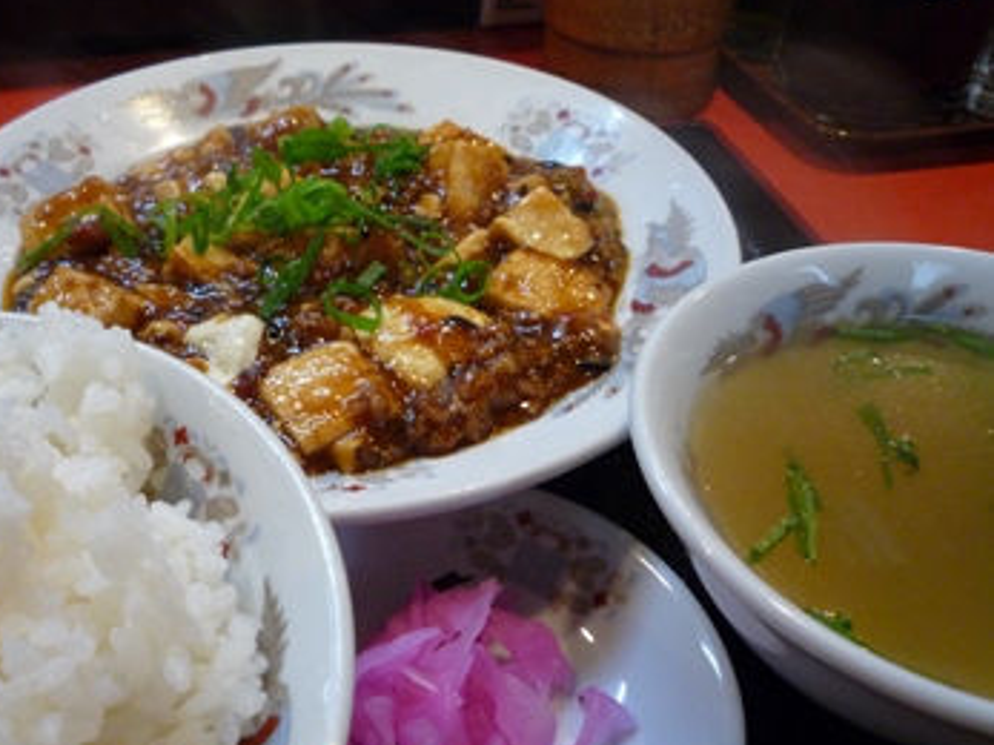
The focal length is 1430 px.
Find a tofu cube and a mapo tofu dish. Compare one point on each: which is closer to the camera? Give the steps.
Tofu cube: pixel (327, 393), depth: about 34.0 cm
Mapo tofu dish: pixel (345, 279), depth: about 38.8 cm
Depths: 34.0 < 38.8
Answer: tofu cube
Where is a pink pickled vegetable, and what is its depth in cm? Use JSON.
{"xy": [468, 720], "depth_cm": 28.7}
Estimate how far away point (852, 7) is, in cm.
43.1
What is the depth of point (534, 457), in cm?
31.4
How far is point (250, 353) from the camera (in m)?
0.360
